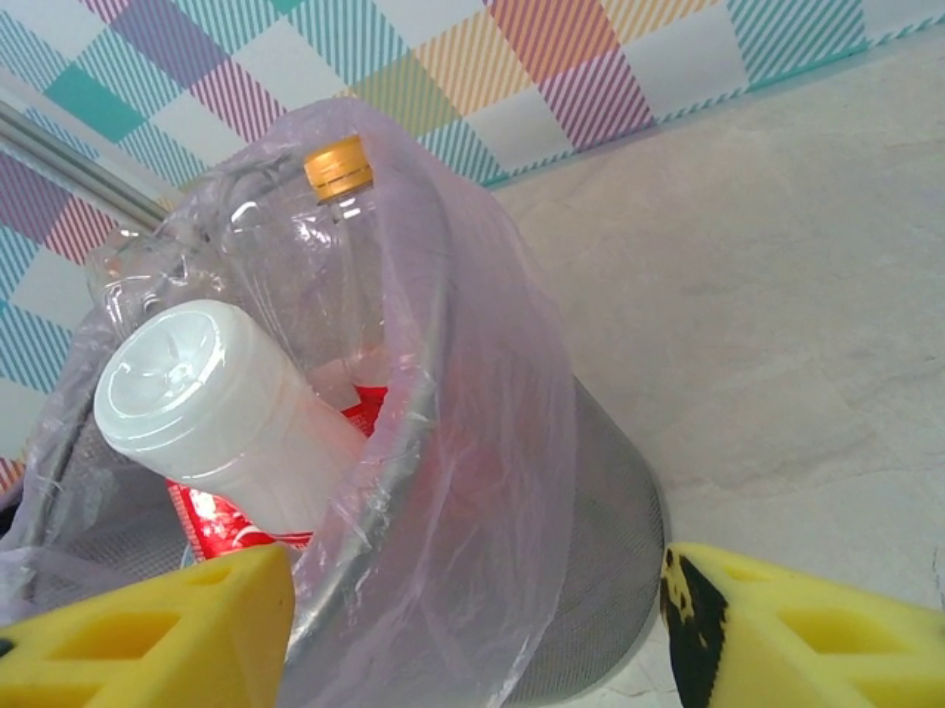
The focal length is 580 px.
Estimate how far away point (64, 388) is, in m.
0.311
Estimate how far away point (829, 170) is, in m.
0.430
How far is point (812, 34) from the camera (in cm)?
47.5
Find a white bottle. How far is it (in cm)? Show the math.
Pixel: (201, 398)
Endpoints: (191, 486), (272, 340)
Apparent size = √((272 − 191)² + (486 − 340)²) = 167 px
True size ≈ 5.2 cm
Depth = focal length × true size / apparent size = 580 × 5.2 / 167 = 18.1 cm
